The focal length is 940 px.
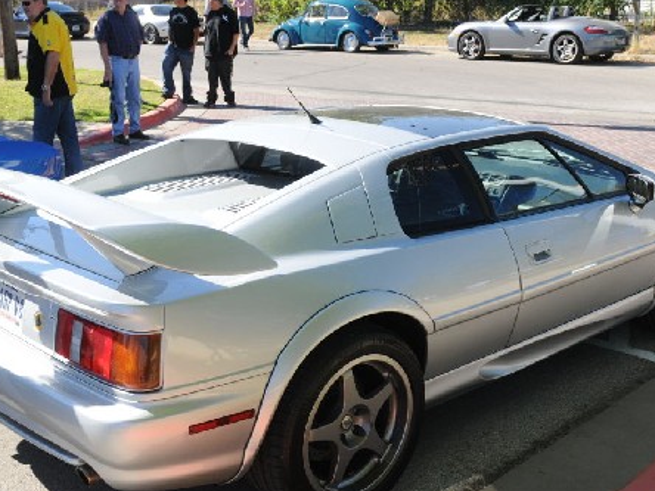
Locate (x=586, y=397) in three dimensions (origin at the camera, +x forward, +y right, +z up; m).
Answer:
(4.65, 1.29, -0.76)

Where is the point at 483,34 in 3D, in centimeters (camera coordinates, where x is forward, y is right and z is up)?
(2206, 365, 495)

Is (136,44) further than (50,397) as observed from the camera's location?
Yes

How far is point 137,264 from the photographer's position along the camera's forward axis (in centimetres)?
312

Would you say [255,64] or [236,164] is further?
[255,64]

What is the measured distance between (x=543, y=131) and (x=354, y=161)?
127cm

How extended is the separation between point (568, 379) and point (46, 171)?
12.8ft

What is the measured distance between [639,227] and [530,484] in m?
1.63

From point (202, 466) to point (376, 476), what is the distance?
2.67 feet

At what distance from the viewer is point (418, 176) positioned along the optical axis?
4.03m

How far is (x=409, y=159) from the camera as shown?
4.02 m

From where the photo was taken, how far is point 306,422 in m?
3.37

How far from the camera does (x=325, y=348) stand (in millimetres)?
3429

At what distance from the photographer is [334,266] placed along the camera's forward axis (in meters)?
3.50

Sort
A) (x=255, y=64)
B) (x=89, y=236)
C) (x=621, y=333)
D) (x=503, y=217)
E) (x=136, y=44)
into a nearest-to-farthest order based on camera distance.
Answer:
(x=89, y=236) → (x=503, y=217) → (x=621, y=333) → (x=136, y=44) → (x=255, y=64)

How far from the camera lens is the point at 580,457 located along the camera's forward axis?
13.3ft

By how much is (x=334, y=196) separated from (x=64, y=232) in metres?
1.08

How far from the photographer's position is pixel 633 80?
58.9 feet

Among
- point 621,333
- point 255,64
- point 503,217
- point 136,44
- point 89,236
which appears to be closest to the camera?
point 89,236

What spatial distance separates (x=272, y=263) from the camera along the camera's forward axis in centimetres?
336

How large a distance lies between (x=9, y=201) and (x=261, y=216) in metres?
0.96

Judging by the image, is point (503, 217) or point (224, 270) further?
point (503, 217)

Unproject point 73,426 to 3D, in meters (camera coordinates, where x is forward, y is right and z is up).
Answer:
(3.12, -0.85, -0.61)
